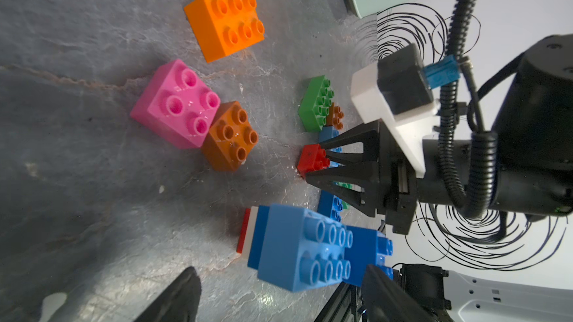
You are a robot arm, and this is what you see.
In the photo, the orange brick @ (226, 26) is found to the left of the gripper.
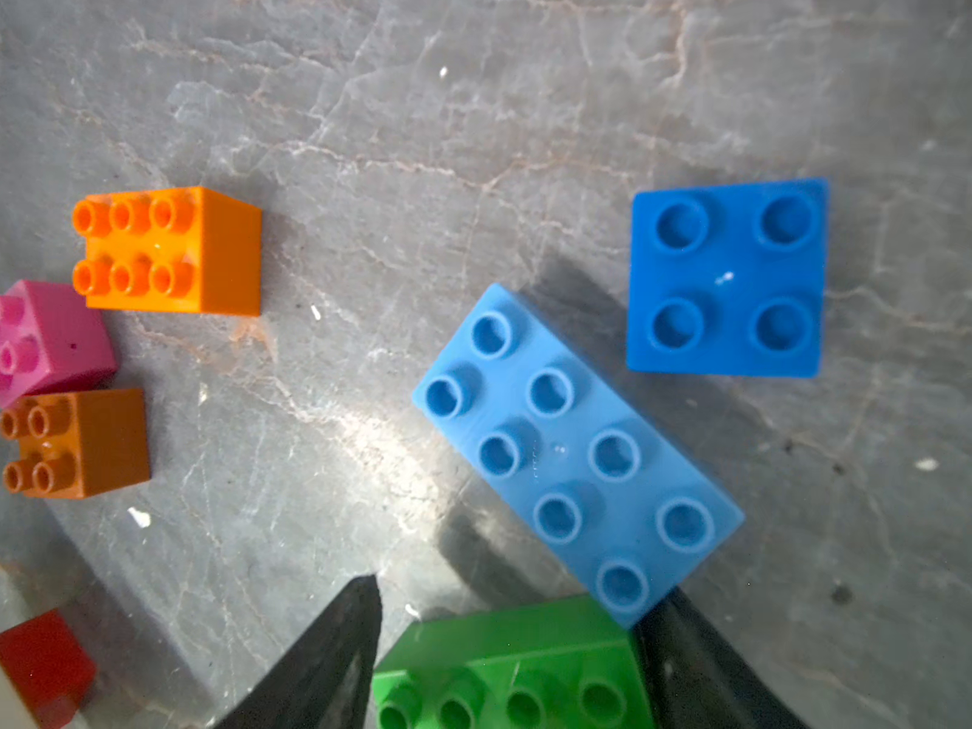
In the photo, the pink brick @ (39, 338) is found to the left of the gripper.
